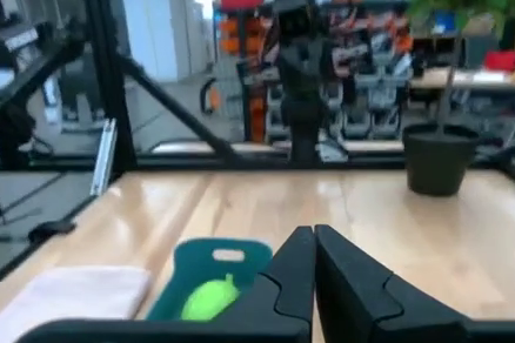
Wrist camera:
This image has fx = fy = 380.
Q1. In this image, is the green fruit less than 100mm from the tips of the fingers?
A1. No.

